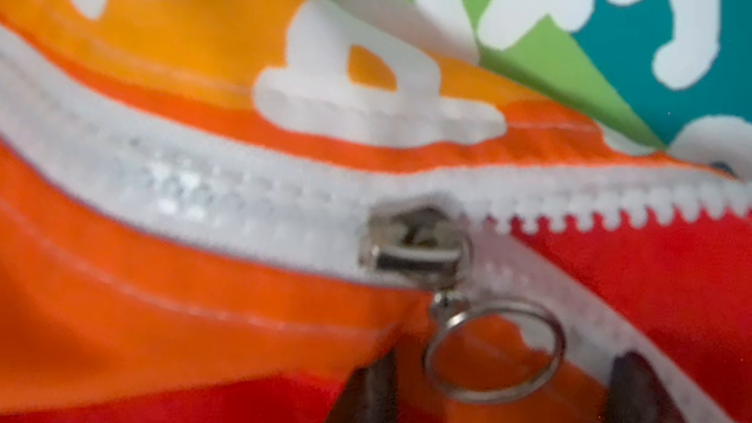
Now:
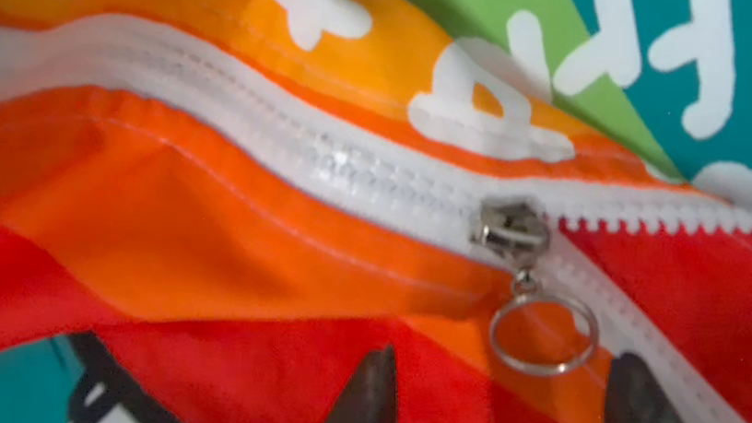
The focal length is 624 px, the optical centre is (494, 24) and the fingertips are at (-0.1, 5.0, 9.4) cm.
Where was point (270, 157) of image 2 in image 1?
[63, 174]
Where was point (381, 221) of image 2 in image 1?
[231, 250]
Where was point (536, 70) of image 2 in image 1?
[453, 21]
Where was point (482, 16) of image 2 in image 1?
out of view
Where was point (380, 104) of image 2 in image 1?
[208, 89]
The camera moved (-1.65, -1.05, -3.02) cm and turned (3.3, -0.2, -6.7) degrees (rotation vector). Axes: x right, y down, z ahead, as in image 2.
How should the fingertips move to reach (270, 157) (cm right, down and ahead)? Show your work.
Same point in image 1: (63, 174)
Lens distortion: small
With the camera's turn undone = (63, 174) rotated by (-3.3, 0.2, 6.7) degrees = (44, 160)
Disparity in x = 44 - 270 = -226 px
Pixels from centre = 44 - 494 = -450 px
Depth = (focal length × move right - pixels from centre × move ahead) / disparity = (624 × (-1.65) - (-450) × (-3.02)) / (-226) = (-1029.6 - 1359) / (-226) = -2388.6 / (-226) = 10.6 cm
Right of the camera ≈ -3.8 cm
Down from the camera ≈ 2.1 cm
Offset = (right, down, depth) - fingertips = (-3.8, 2.1, 10.6) - (-0.1, 5.0, 9.4) = (-3.7, -2.9, 1.2) cm
Between the fingers? no
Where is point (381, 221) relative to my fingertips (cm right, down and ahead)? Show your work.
Same point in image 1: (231, 250)
Lens distortion: small
With the camera's turn undone = (231, 250) rotated by (-3.3, 0.2, 6.7) degrees = (201, 258)
Disparity in x = 201 - 381 = -180 px
Pixels from centre = 201 - 494 = -293 px
Depth = (focal length × move right - pixels from centre × move ahead) / disparity = (624 × (-1.65) - (-293) × (-3.02)) / (-180) = (-1029.6 - 884.86) / (-180) = -1914.46 / (-180) = 10.6 cm
Right of the camera ≈ -1.9 cm
Down from the camera ≈ 3.2 cm
Offset = (right, down, depth) - fingertips = (-1.9, 3.2, 10.6) - (-0.1, 5.0, 9.4) = (-1.8, -1.8, 1.2) cm
Between the fingers? no
